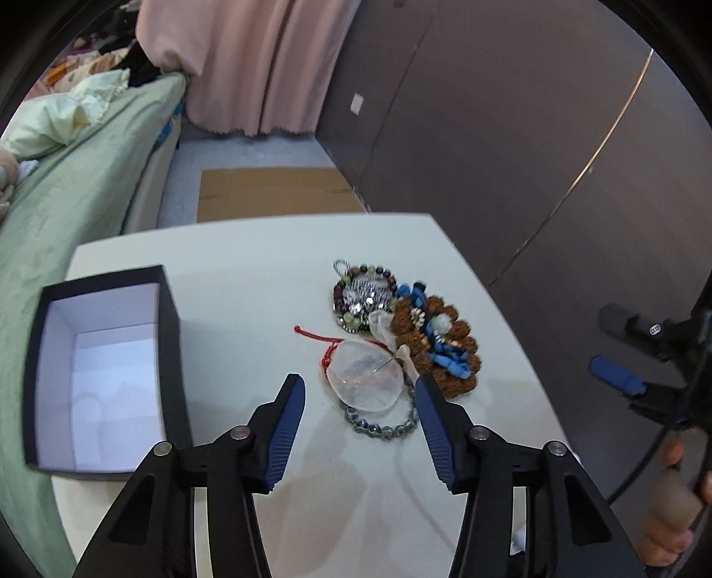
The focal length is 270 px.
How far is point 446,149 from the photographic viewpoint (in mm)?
678

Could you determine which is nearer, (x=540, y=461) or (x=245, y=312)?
(x=540, y=461)

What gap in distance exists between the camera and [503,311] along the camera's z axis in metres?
0.629

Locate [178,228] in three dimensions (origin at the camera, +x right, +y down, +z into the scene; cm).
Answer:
(-17.5, -7.9, 21.7)

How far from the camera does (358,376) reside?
0.185 m

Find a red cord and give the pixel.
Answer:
[332,341]

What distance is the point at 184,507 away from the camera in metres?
0.049

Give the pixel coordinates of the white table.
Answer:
(248, 274)

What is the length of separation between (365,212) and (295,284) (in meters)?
0.953

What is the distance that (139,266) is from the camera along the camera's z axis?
180 mm

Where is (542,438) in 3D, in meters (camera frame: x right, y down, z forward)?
(0.177, 0.125, 0.199)

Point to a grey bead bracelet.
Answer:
(381, 431)

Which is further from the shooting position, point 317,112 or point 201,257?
point 317,112

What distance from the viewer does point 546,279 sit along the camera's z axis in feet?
1.661

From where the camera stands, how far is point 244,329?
0.186 metres

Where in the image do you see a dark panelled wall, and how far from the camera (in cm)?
[511, 133], 48.5 cm

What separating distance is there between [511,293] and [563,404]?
1.001 feet

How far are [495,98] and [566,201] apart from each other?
33.4 centimetres

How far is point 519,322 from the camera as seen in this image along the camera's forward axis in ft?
1.930

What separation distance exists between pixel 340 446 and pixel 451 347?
4.57 inches

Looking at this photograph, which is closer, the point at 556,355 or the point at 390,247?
the point at 390,247
